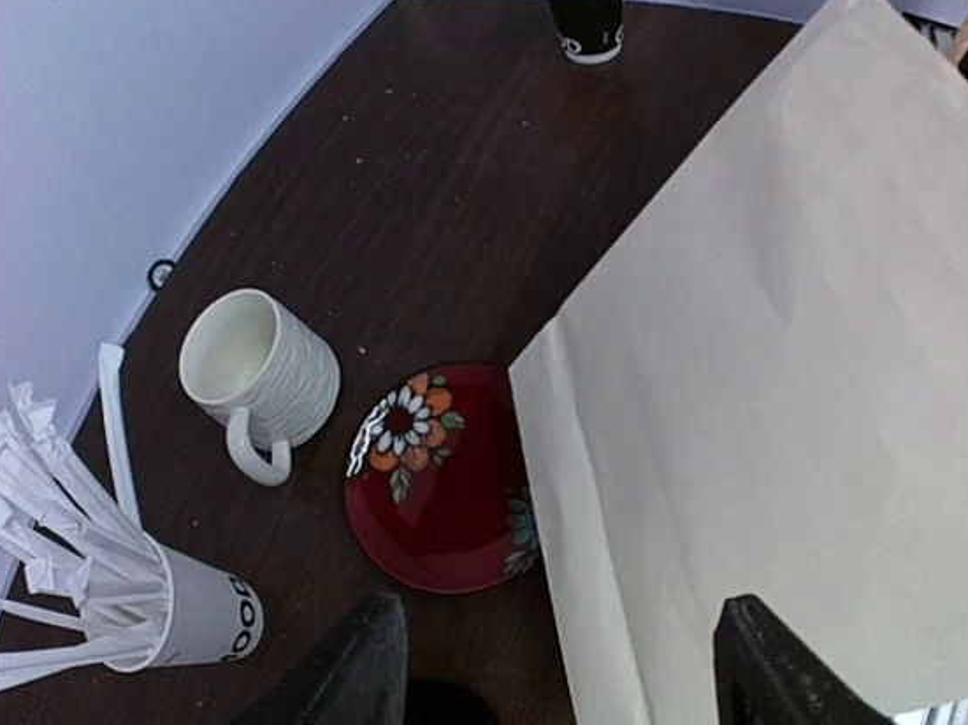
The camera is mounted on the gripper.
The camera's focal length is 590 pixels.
In the wrist camera view, aligning the jaws with the white paper bag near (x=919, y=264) takes a move of 9.8 cm to the right and 4.3 cm up.
In camera coordinates, the cream mug has a depth of 41.0 cm.
Along the gripper's pointing direction, the white paper bag lies ahead of the fingertips by 7.2 cm.
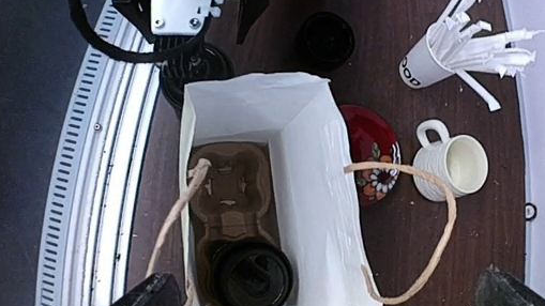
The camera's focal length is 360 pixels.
In camera coordinates, the black lid near (x=251, y=272) has a depth of 34.0 cm.
Along the gripper's pointing direction, the white paper bag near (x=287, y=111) lies ahead of the fingertips by 24.7 cm.
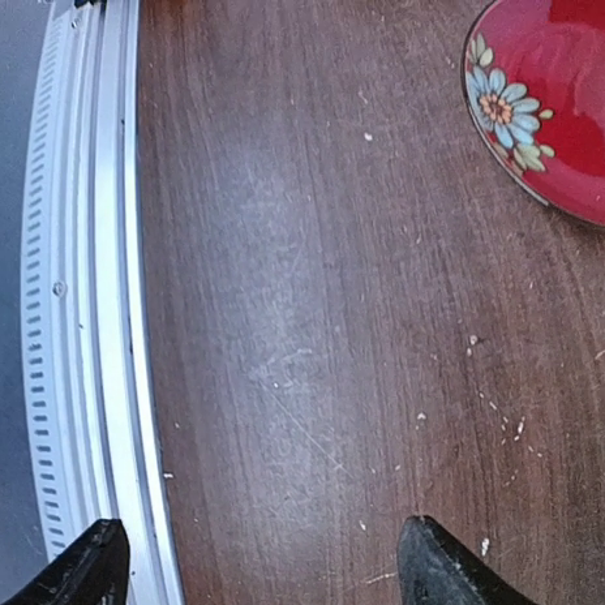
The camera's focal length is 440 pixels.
In camera coordinates, the red flowered plate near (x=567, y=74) has a depth of 17.3 cm.
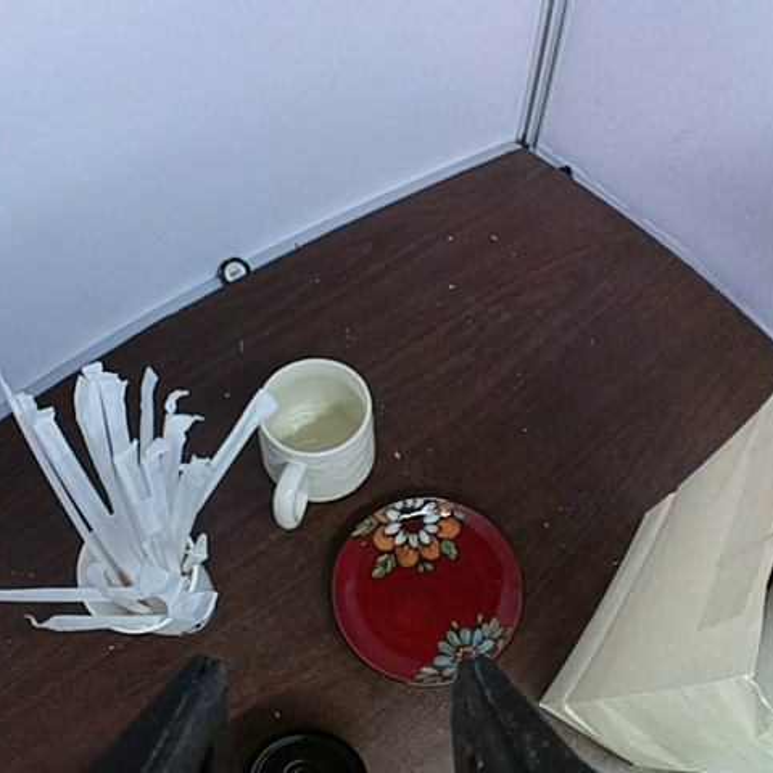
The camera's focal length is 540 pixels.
In camera coordinates, the black lid has a depth of 33.1 cm.
